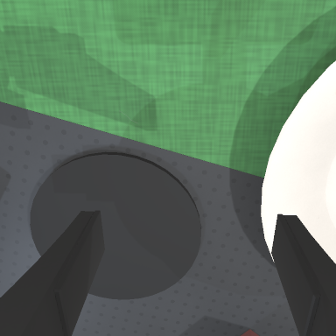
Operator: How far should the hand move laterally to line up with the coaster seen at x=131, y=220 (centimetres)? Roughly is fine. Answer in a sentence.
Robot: I need to move sideways to line up with the coaster seen at x=131, y=220, and the move is 3cm left.
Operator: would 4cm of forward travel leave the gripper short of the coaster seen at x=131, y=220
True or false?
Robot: true
